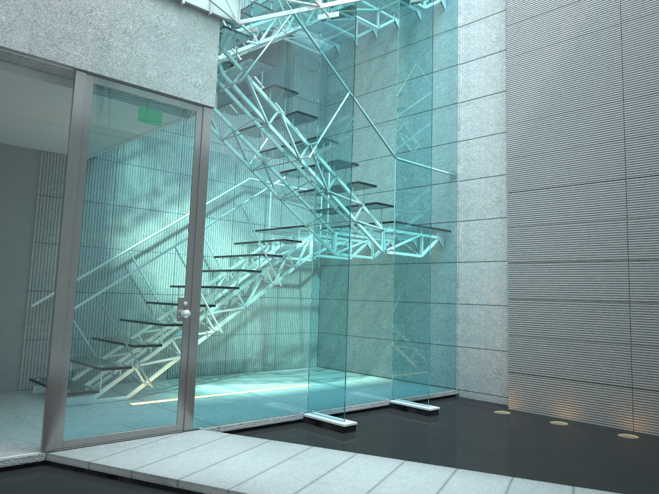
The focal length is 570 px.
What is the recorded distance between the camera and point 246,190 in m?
3.90

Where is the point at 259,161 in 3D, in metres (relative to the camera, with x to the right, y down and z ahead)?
(-0.49, -0.46, 3.99)

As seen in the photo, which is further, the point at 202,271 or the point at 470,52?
the point at 470,52

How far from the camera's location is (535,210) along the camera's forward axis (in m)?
4.85

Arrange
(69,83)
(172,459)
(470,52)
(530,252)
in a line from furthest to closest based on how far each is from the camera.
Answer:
(470,52), (530,252), (69,83), (172,459)

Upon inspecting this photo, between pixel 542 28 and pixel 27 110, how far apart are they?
13.6ft

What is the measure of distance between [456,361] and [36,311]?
148 inches

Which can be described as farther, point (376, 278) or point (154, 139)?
point (376, 278)

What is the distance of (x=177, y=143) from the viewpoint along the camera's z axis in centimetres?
357

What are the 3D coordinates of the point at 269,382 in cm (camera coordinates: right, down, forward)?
(-41, 107, 393)

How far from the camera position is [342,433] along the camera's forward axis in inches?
149

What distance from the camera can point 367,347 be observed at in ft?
15.2

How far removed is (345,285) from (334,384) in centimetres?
69

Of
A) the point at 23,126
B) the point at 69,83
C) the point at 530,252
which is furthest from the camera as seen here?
the point at 530,252

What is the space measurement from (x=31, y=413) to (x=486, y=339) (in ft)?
12.2

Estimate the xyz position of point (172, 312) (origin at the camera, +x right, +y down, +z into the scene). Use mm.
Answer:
(-957, 521, 3468)

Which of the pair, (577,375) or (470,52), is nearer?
(577,375)

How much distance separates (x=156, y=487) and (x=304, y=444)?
108 cm

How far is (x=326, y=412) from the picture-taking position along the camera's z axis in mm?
3997

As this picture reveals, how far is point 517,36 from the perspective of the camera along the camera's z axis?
5149 mm

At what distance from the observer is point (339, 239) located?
4.09 m

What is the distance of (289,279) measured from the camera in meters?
4.11

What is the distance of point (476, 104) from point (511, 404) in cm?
282
